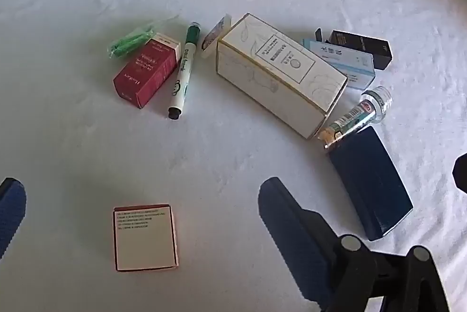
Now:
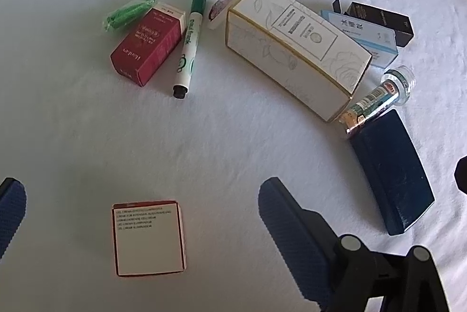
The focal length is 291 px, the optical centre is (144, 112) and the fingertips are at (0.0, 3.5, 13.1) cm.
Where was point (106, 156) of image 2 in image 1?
[110, 166]
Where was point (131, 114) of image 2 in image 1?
[130, 131]
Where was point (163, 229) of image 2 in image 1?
[157, 229]
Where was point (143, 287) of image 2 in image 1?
[139, 283]
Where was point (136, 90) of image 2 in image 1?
[135, 111]
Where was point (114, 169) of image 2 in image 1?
[117, 178]
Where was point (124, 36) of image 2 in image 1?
[125, 63]
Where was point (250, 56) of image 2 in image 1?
[237, 81]
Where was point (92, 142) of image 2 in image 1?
[94, 153]
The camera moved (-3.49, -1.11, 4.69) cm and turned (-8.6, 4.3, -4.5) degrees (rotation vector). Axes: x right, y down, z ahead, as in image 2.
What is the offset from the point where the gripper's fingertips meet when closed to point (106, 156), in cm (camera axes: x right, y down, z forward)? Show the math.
Match in image 1: (110, 166)
Lens distortion: too large to triangulate
Depth by eye ≈ 25.5 cm
Right of the camera = (x - centre x) * depth / focal length = (106 - 144) * 25.5 / 291 = -3.3 cm
Down from the camera = (y - centre y) * depth / focal length = (156 - 112) * 25.5 / 291 = 3.9 cm
Offset = (right, down, depth) - fingertips = (-3.3, 3.9, 25.5) - (0.0, 3.5, 13.1) = (-3.3, 0.4, 12.4) cm
Between the fingers? no
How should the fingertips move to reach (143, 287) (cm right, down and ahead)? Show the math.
Match in image 1: (139, 283)
Lens distortion: too large to triangulate
Depth by eye ≈ 21.3 cm
Right of the camera ≈ -0.1 cm
Down from the camera ≈ 14.8 cm
Offset = (right, down, depth) - fingertips = (-0.1, 14.8, 21.3) - (0.0, 3.5, 13.1) = (-0.1, 11.3, 8.2) cm
Between the fingers? no
